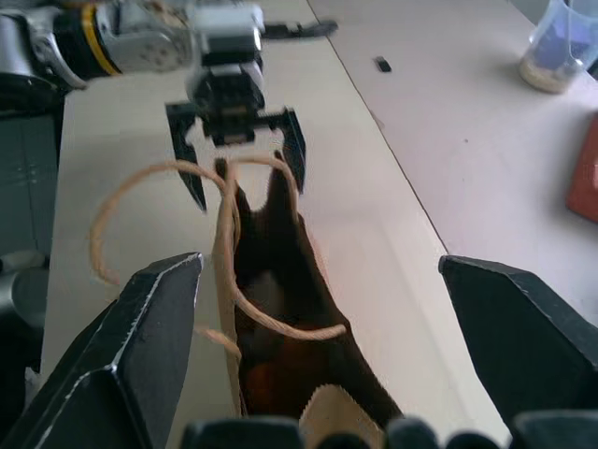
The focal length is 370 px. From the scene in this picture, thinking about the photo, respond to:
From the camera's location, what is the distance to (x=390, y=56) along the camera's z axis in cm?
55.9

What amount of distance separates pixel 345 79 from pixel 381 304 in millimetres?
330

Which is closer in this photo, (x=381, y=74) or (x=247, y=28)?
(x=247, y=28)

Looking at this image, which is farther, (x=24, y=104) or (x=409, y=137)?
(x=409, y=137)

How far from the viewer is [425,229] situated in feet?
1.317

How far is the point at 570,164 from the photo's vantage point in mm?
486

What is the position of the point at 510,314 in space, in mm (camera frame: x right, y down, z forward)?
(44, 18, 74)

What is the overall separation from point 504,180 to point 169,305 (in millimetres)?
481

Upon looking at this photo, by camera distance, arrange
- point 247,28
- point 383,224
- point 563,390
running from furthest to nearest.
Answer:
point 383,224, point 247,28, point 563,390

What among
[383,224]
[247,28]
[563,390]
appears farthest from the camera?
[383,224]

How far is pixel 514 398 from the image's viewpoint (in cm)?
7.3

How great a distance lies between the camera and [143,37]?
301mm

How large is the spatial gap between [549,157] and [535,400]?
532mm

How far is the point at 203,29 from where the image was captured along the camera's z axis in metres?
0.242

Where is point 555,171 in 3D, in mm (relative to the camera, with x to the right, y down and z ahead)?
(343, -70, 475)

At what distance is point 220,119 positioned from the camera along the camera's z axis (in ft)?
0.937

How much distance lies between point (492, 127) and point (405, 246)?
25.6cm

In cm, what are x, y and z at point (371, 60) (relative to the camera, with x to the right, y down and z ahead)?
(11.5, -24.5, 54.5)

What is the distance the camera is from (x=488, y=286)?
0.082 metres

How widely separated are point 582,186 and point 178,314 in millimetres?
510

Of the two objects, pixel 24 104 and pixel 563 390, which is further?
pixel 24 104

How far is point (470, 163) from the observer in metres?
0.463

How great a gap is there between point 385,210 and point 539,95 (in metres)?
0.366
